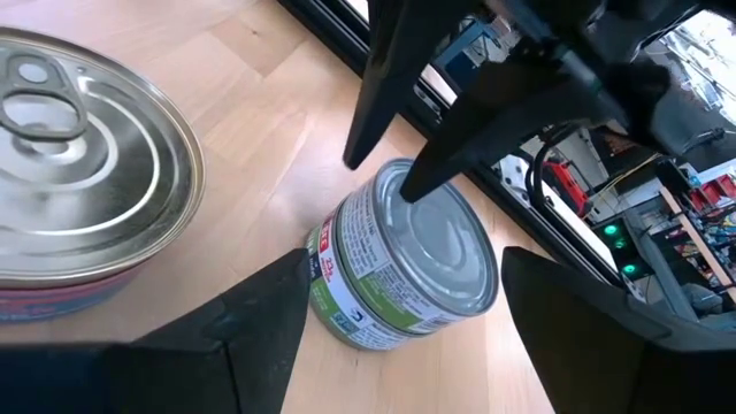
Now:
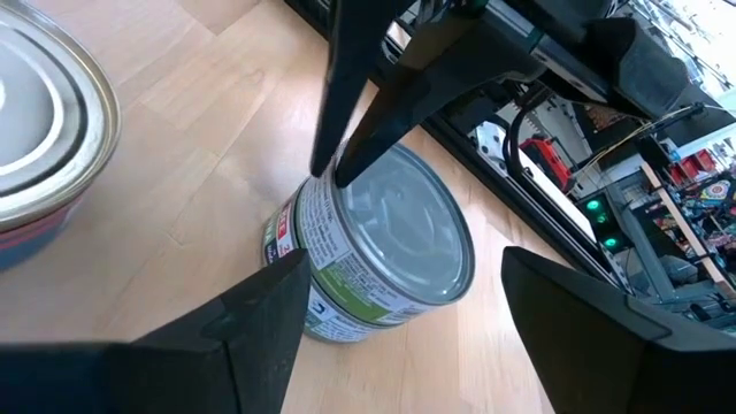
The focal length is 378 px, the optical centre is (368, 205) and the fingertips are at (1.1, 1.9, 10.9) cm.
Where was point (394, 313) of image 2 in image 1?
[425, 321]
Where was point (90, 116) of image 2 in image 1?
[179, 168]
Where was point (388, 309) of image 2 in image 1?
[419, 318]
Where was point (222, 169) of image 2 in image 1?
[273, 205]
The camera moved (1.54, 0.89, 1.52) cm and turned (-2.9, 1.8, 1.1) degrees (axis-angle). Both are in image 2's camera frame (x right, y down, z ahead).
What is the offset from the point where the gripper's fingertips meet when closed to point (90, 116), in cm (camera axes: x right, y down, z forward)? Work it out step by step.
In image 1: (179, 168)
Lens distortion: small
Corrected for the turn = (179, 168) rotated by (2.9, -1.8, -1.1) degrees = (162, 152)
Disparity in x = 162 − 90 = 72 px
Pixels from centre = 162 − 368 = -206 px
Depth = (focal length × move right − pixels from centre × move ahead) ÷ disparity = (378 × 1.54 − (-206) × 1.52) ÷ 72 = (582.12 − (-313.12)) ÷ 72 = 895.24 ÷ 72 = 12.4 cm
Right of the camera = (x − centre x) × depth ÷ focal length = (90 − 368) × 12.4 ÷ 378 = -9.1 cm
Down from the camera = (y − centre y) × depth ÷ focal length = (116 − 205) × 12.4 ÷ 378 = -2.9 cm
From the fingertips = (right, down, depth) − fingertips = (-9.1, -2.9, 12.4) − (1.1, 1.9, 10.9) = (-10.2, -4.8, 1.5) cm
Would the fingertips close on that exact spot? no
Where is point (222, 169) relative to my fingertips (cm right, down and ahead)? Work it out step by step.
In image 1: (273, 205)
Lens distortion: small
Corrected for the turn = (273, 205) rotated by (2.9, -1.8, -1.1) degrees = (260, 188)
Disparity in x = 260 − 222 = 38 px
Pixels from centre = 260 − 368 = -108 px
Depth = (focal length × move right − pixels from centre × move ahead) ÷ disparity = (378 × 1.54 − (-108) × 1.52) ÷ 38 = (582.12 − (-164.16)) ÷ 38 = 746.28 ÷ 38 = 19.6 cm
Right of the camera = (x − centre x) × depth ÷ focal length = (222 − 368) × 19.6 ÷ 378 = -7.6 cm
Down from the camera = (y − centre y) × depth ÷ focal length = (169 − 205) × 19.6 ÷ 378 = -1.9 cm
From the fingertips = (right, down, depth) − fingertips = (-7.6, -1.9, 19.6) − (1.1, 1.9, 10.9) = (-8.7, -3.8, 8.7) cm
Would the fingertips close on that exact spot? no
